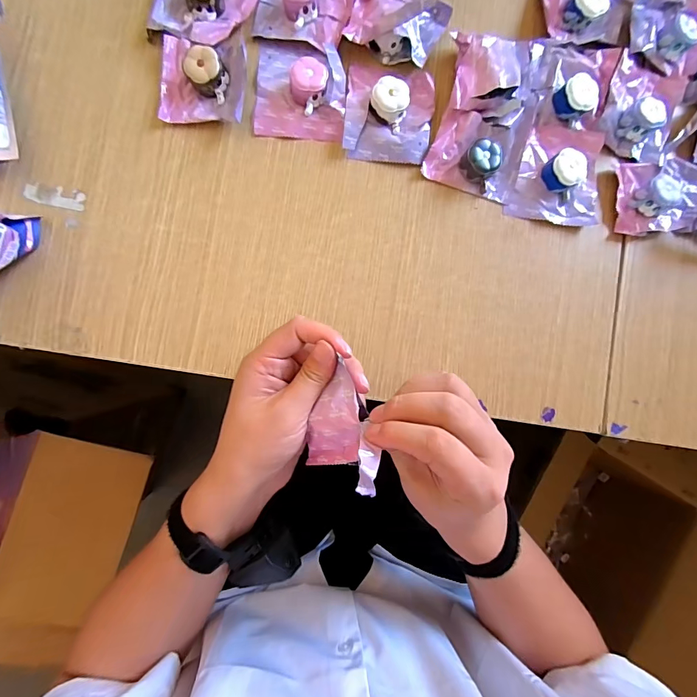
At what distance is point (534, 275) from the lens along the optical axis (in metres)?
0.364

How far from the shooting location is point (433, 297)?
356mm

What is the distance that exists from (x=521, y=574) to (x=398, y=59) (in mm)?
492

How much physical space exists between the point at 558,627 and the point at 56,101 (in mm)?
654

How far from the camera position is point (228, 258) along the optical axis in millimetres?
345

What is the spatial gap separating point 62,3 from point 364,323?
0.396 metres

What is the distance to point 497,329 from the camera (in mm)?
359

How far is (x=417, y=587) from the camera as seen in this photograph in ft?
1.428

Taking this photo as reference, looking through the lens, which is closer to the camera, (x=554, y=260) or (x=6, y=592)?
(x=554, y=260)

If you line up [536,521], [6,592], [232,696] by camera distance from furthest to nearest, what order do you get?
[536,521], [6,592], [232,696]

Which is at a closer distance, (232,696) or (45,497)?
(232,696)

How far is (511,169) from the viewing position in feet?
1.184

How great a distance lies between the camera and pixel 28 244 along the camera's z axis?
12.61 inches

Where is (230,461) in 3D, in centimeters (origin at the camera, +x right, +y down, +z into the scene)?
(-8.5, 8.2, 27.1)

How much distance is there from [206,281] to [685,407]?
478 millimetres

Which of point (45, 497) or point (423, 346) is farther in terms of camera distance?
point (45, 497)

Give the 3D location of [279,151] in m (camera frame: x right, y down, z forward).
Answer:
(-0.065, -0.184, 0.351)

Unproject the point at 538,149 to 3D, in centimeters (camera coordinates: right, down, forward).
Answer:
(18.7, -19.5, 36.8)

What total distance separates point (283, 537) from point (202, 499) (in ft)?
0.258

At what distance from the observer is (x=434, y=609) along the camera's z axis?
42.2 centimetres

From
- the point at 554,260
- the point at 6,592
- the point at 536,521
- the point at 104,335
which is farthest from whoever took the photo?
the point at 536,521

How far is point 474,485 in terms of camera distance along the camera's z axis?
22.0 cm

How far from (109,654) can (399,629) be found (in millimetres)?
252
